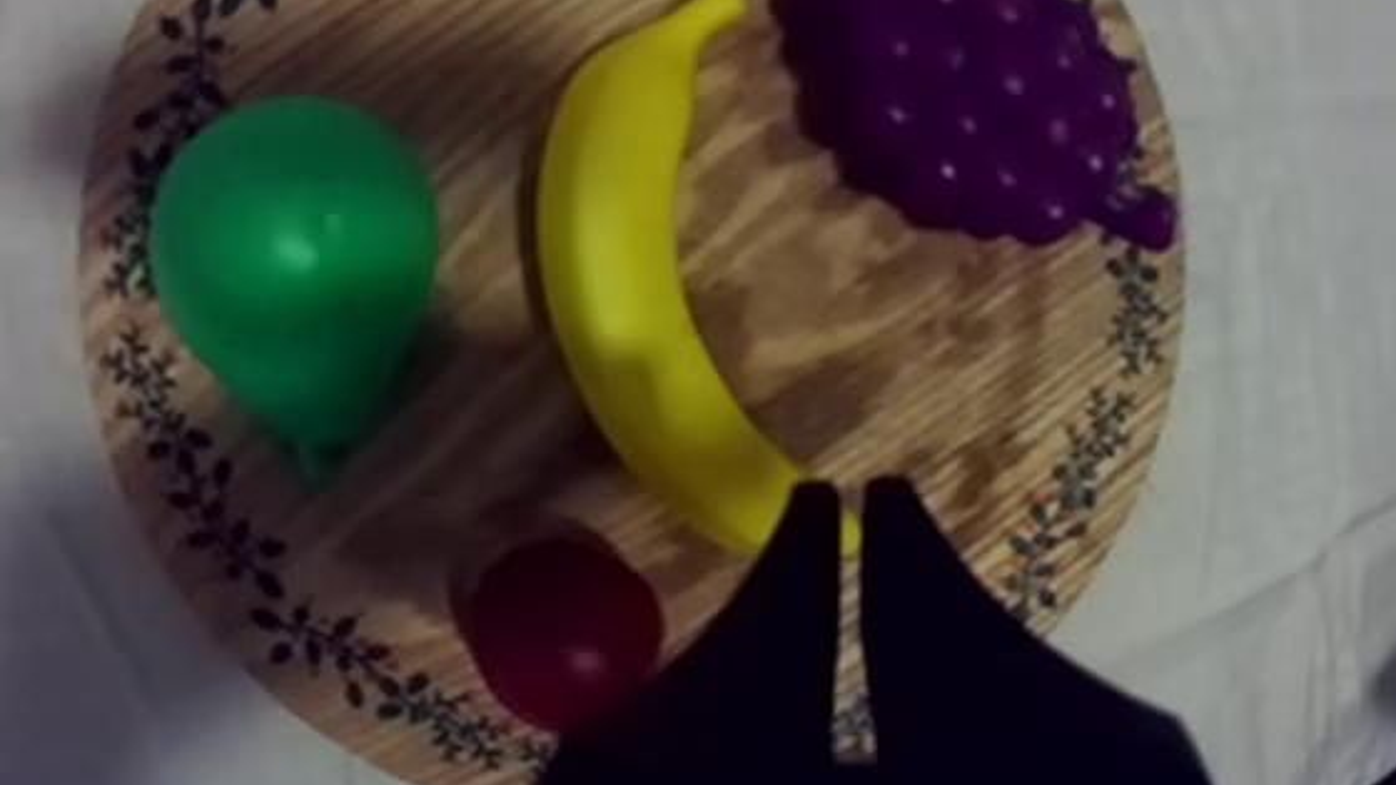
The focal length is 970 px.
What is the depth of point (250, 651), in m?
0.224
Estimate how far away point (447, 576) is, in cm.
25.1
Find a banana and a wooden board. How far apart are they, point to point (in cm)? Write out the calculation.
Banana: pixel (626, 285), depth ≈ 22.8 cm
Wooden board: pixel (876, 362), depth ≈ 28.5 cm
Offset in the image plane ≈ 6.5 cm
Depth offset = 28.5 - 22.8 = 5.7 cm
Straight-line distance = sqrt(offset in the image plane^2 + depth offset^2) = sqrt(6.5^2 + 5.7^2) = 8.6 cm
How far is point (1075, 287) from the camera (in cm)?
29.8
